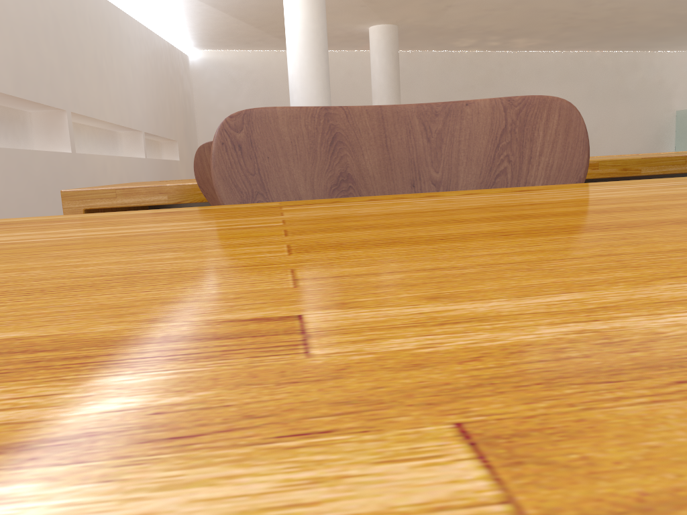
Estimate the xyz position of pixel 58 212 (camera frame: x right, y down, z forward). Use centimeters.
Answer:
(-165, -26, 345)

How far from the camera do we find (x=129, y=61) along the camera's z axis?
5.51 m

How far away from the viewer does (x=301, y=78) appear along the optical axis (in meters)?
5.99

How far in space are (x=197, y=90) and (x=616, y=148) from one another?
768 centimetres

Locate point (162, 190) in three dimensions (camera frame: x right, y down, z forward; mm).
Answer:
(-438, -161, 1435)

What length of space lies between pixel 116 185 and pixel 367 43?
28.8 feet

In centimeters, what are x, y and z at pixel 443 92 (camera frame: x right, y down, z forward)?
(178, -294, 1056)

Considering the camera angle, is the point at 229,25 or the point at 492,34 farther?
the point at 492,34

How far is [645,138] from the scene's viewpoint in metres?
11.1

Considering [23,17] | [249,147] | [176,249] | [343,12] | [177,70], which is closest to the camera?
[176,249]

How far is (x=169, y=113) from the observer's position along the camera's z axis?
752 centimetres

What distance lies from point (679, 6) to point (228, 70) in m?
6.81

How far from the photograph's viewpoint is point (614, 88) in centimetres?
1091

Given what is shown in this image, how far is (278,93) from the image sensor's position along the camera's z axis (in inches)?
403

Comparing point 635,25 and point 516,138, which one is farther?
point 635,25

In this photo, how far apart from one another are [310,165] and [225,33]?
8934 millimetres

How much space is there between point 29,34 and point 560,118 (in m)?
3.40

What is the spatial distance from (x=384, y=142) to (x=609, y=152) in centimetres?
1171

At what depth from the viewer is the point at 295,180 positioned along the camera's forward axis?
60cm

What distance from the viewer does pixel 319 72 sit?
600cm

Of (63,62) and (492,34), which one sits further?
(492,34)

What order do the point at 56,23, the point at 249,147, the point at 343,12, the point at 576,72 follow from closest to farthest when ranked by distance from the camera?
the point at 249,147 → the point at 56,23 → the point at 343,12 → the point at 576,72

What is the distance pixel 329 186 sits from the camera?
0.60m
